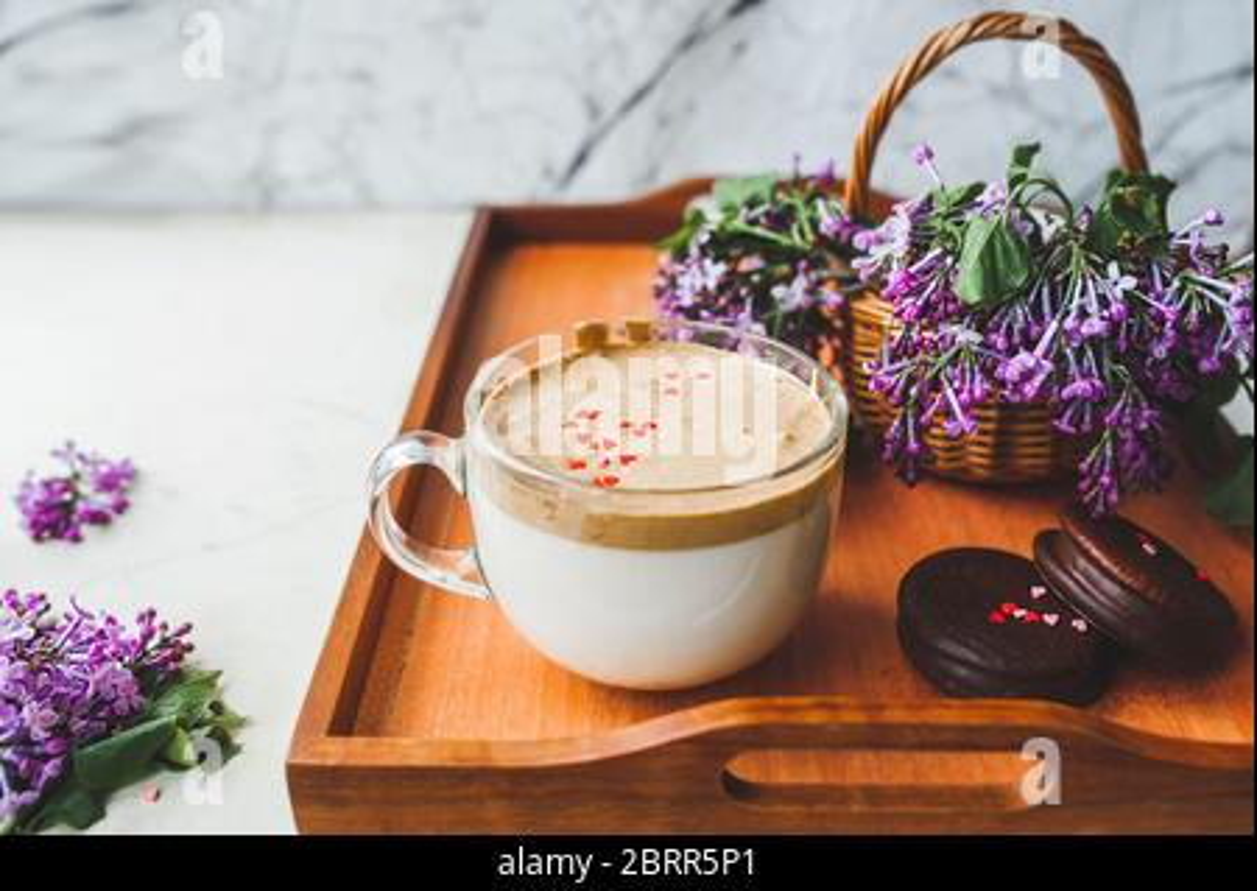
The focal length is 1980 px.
depth of the chocolate cookie at (998, 629)
A rough figure will do.
Depth: 0.56m.
Of the wicker basket and pixel (93, 761), which one is farther from the camera?
It's the wicker basket.
How far off is pixel (741, 65) from the wicker basket at (870, 317)? A rough figure will do.
I'd say 0.29m.
Find the distance between the glass mug and the camera. A rough figure will do.
Estimated at 0.53m.
I need to know which of pixel (462, 674) and pixel (115, 46) is farther from the camera.
The more distant is pixel (115, 46).
depth of pixel (741, 65)
A rough figure will do.
Pixel (741, 65) sits about 0.91m away.
